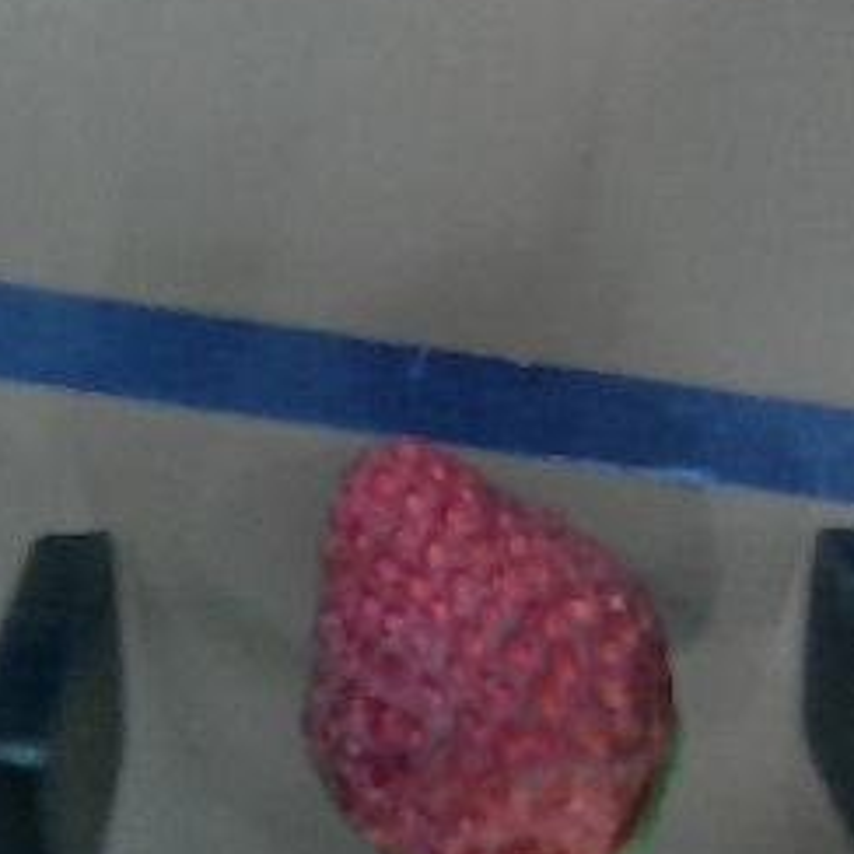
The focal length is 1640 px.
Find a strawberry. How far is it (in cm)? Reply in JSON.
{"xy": [484, 708], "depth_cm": 12.8}
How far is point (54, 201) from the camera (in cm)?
13.8
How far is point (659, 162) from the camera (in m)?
0.136
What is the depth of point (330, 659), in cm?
13.6
